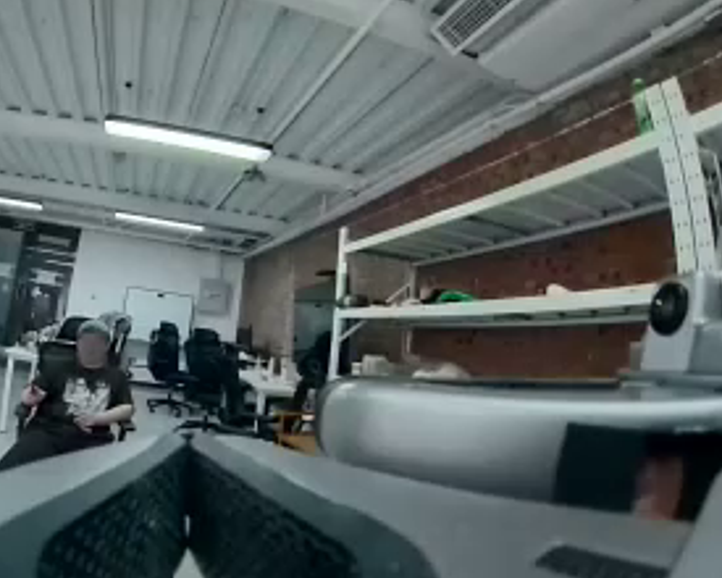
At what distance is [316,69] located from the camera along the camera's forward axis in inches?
91.31

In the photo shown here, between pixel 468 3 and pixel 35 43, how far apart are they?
8.088 feet

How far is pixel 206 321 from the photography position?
535.7 cm

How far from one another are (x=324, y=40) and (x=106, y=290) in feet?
14.250

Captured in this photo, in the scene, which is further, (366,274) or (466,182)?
(366,274)

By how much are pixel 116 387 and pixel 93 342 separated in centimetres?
29.2

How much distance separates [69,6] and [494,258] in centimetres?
280.5

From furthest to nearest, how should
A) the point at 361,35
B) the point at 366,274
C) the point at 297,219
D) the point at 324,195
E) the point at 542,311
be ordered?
the point at 297,219
the point at 324,195
the point at 366,274
the point at 361,35
the point at 542,311

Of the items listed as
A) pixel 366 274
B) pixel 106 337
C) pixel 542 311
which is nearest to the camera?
pixel 542 311

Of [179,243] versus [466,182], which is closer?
[466,182]

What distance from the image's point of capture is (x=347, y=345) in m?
2.724

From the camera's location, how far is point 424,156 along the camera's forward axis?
2.965 meters

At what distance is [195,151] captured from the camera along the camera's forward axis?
3056mm

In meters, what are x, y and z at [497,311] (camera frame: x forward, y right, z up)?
(1.598, 0.514, -0.085)

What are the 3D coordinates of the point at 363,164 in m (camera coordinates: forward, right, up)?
(3.778, 0.064, 1.164)

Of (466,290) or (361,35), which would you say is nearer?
(361,35)

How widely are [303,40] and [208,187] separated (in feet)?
9.105

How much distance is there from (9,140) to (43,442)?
3365 mm

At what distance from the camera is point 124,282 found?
4.724 meters

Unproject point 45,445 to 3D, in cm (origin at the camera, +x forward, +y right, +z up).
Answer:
(137.2, -135.1, -78.3)

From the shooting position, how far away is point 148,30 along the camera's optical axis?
175.2 cm

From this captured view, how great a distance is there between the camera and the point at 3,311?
3874mm

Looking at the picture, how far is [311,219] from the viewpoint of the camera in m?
4.609
